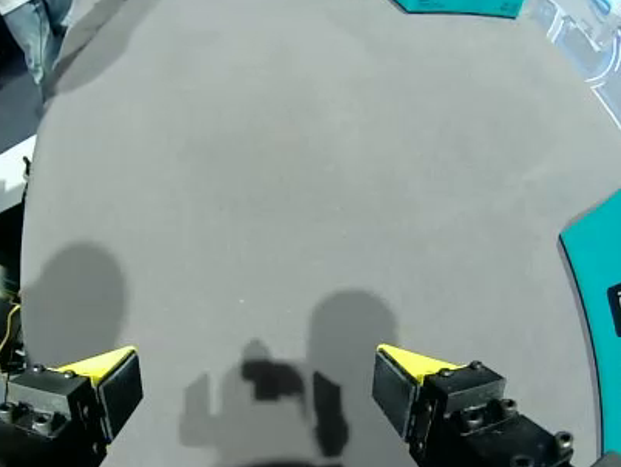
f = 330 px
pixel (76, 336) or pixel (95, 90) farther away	Pixel (95, 90).
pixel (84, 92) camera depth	372 mm.
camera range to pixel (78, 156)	327 mm.
